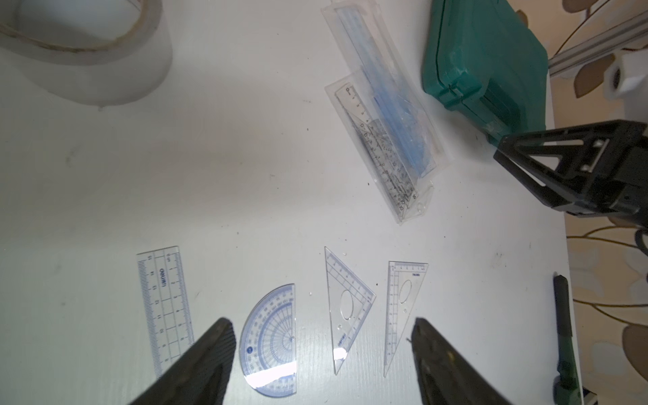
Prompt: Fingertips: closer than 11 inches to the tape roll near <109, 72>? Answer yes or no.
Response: yes

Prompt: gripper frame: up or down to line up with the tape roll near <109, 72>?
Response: up

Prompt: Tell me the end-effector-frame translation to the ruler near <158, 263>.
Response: left by 4.9 inches, then down by 1.1 inches, then forward by 2.8 inches

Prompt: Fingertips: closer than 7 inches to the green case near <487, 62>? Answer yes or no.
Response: no

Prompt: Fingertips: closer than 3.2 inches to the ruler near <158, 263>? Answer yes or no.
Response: no

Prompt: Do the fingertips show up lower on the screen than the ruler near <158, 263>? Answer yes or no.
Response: yes

